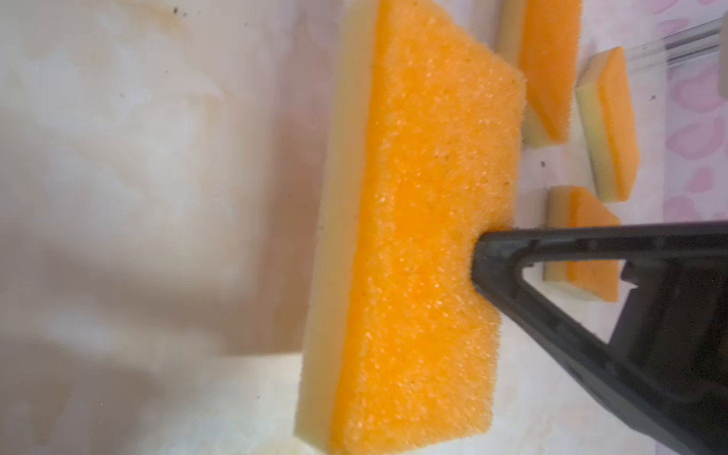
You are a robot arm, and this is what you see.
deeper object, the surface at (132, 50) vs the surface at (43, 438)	The surface at (132, 50).
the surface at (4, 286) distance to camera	3 inches.
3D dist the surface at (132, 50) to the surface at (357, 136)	3 inches.
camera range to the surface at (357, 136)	4 inches.
